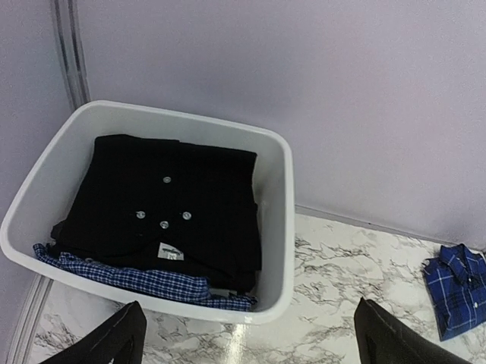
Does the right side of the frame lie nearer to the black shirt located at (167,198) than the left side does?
no
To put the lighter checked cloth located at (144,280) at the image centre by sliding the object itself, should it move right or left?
right
